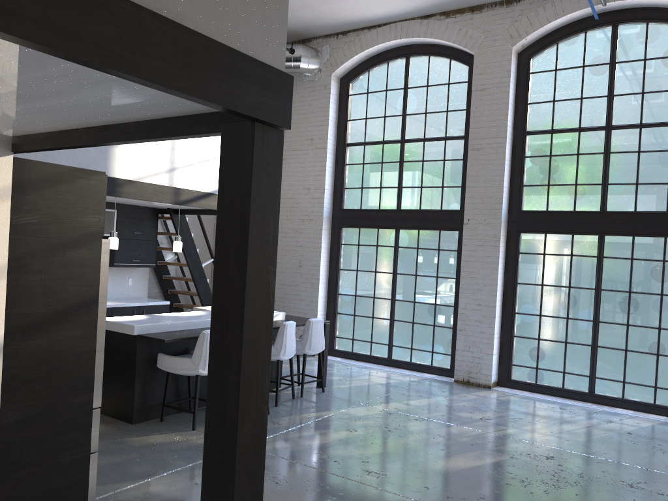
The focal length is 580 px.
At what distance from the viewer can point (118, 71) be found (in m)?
1.50

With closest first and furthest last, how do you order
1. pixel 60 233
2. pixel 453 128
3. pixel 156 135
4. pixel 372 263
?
pixel 156 135
pixel 60 233
pixel 453 128
pixel 372 263

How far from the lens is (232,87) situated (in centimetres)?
184

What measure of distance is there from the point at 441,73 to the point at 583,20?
2.07 m

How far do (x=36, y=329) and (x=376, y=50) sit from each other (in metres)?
7.51

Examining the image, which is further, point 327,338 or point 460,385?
point 460,385

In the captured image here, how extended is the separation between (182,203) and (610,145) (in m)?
5.50

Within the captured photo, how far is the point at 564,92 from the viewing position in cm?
790

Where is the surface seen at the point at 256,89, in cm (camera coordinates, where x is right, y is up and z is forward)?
(-26, 57, 193)

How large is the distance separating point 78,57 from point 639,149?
7.53 metres

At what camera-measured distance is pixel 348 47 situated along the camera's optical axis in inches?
374

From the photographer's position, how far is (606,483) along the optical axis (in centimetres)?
476

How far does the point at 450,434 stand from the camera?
583 centimetres

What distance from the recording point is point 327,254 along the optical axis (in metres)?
9.87

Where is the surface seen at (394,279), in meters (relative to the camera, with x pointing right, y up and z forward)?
(0.97, -0.32, 9.26)

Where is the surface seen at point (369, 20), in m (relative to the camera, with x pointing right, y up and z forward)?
(0.56, 3.74, 9.05)

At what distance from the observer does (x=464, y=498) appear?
4.29 m

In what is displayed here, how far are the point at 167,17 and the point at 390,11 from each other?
25.5 ft

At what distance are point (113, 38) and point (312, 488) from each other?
12.0 ft

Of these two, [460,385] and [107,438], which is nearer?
[107,438]

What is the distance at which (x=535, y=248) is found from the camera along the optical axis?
806 centimetres

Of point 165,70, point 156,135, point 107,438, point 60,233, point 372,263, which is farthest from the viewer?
point 372,263

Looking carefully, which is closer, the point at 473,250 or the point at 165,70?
the point at 165,70
